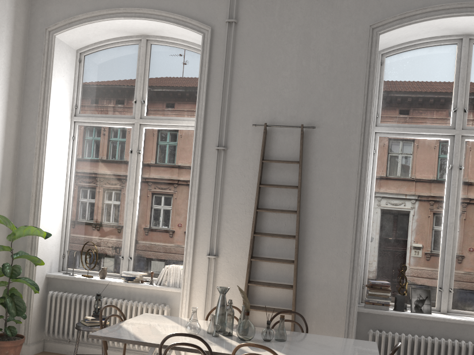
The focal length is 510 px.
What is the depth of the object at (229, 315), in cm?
429.3
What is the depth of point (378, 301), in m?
5.389
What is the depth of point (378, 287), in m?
5.401
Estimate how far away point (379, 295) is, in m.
5.398
